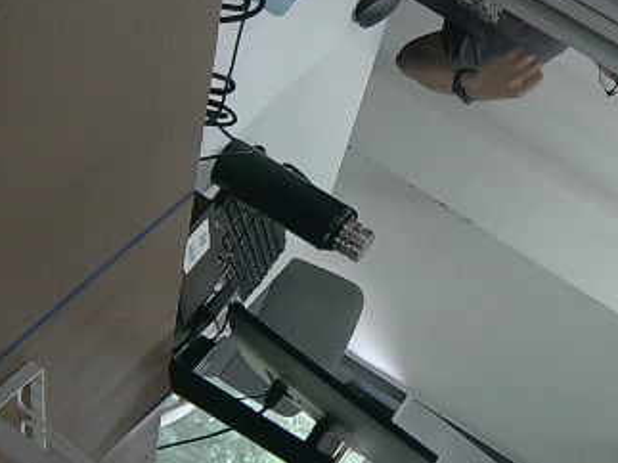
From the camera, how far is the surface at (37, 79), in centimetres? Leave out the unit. 56.6
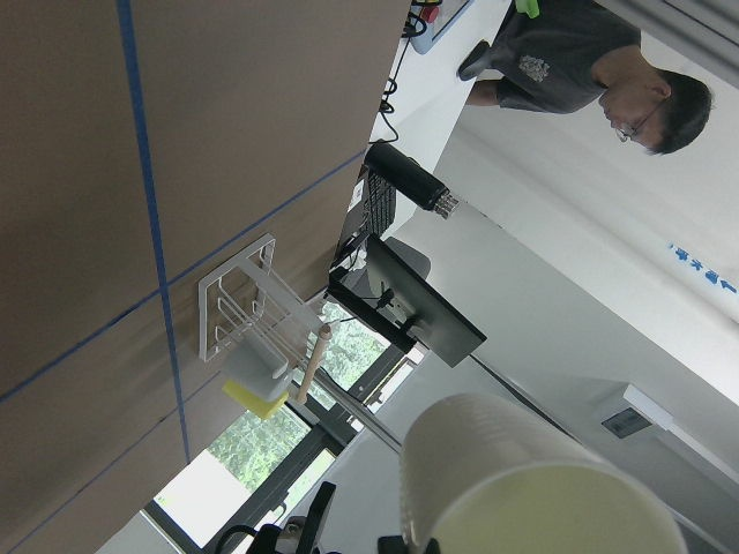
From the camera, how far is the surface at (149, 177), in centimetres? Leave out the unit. 49.3
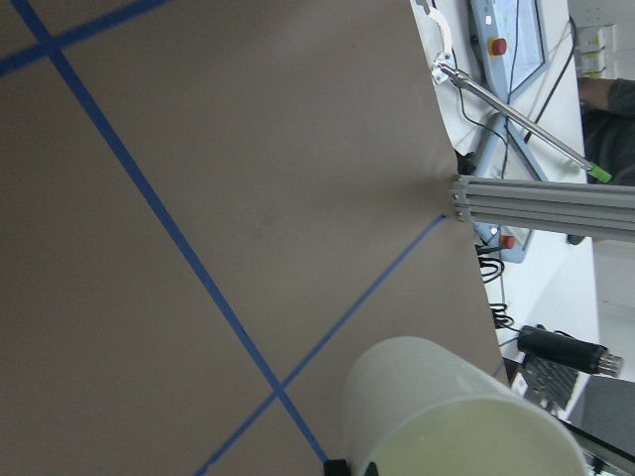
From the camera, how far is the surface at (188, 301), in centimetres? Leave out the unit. 42.4
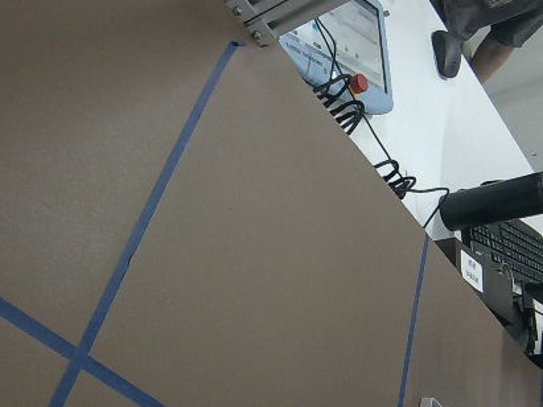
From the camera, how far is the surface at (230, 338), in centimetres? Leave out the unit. 51.9
